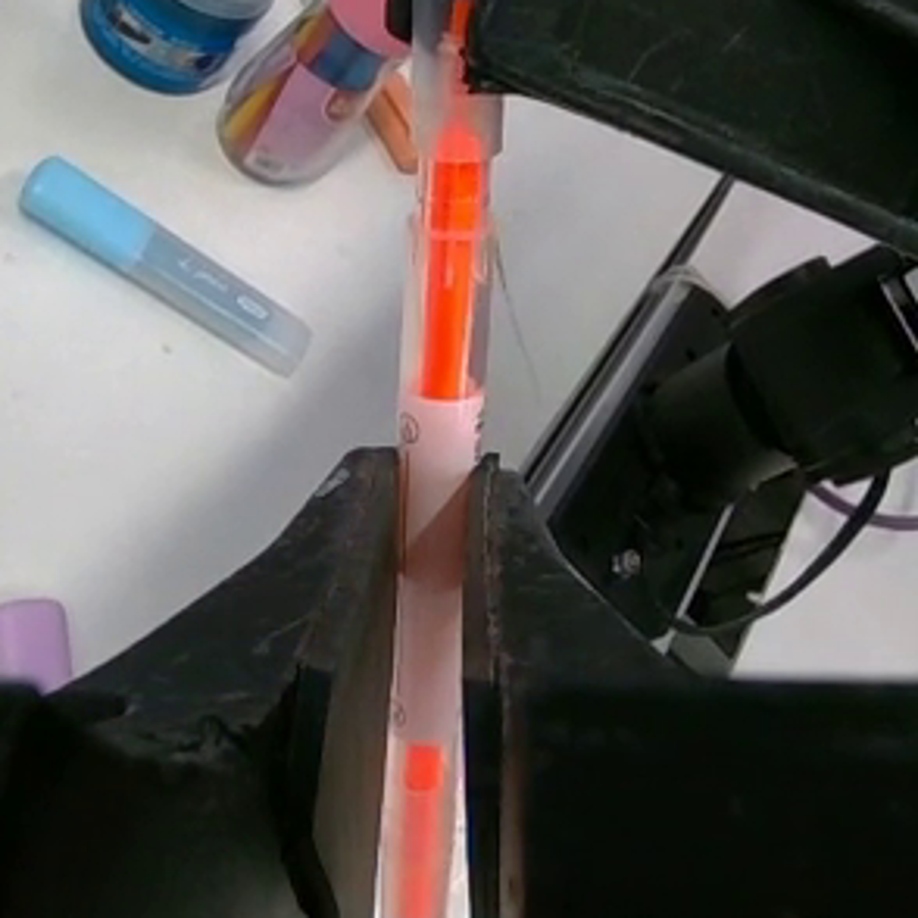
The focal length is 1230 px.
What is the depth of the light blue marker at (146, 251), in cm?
44.8
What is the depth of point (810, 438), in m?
0.480
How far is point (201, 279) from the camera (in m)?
0.453
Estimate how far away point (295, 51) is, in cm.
46.1
